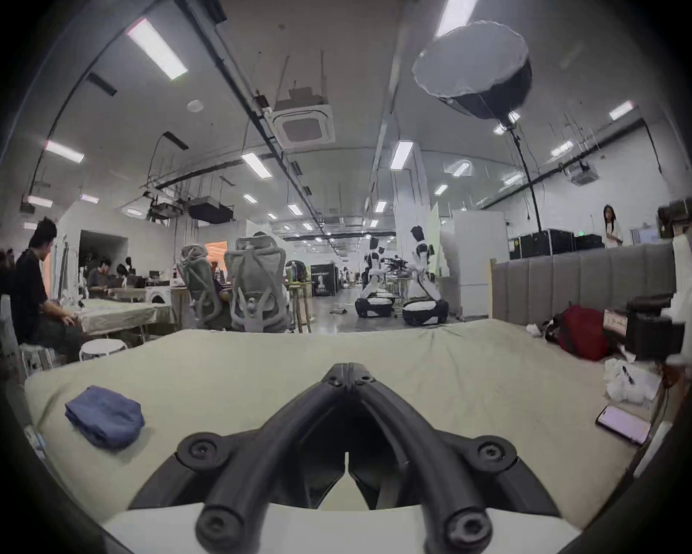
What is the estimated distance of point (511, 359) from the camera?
0.52 metres

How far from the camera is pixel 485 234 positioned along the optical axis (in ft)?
9.39

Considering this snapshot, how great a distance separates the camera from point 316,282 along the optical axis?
755.5 cm

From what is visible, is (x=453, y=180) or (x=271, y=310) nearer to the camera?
(x=271, y=310)

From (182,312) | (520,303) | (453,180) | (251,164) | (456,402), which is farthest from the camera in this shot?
(453,180)

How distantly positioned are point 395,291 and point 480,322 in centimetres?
349.6

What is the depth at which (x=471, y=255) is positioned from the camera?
9.590ft

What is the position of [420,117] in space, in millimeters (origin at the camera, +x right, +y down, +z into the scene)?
(1989, -4267, 4310)

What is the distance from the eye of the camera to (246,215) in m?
7.03

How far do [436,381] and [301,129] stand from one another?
3.70 m

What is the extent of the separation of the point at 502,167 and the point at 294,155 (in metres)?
7.61

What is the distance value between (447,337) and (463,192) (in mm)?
7619

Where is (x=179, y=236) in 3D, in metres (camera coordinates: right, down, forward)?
(-5.766, -1.408, 5.696)

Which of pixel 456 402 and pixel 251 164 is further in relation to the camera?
pixel 251 164

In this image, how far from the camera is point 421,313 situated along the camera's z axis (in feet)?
9.53

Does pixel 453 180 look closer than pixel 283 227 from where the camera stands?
Yes

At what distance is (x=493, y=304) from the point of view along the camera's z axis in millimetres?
1075

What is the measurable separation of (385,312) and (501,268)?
291.7 cm

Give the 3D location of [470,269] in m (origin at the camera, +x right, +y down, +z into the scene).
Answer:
(1.961, -0.113, 2.932)

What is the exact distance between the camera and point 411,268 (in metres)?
2.97

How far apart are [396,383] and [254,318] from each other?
1.20m

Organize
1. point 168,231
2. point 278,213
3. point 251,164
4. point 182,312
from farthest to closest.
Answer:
1. point 278,213
2. point 168,231
3. point 251,164
4. point 182,312

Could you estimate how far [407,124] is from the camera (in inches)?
184.05
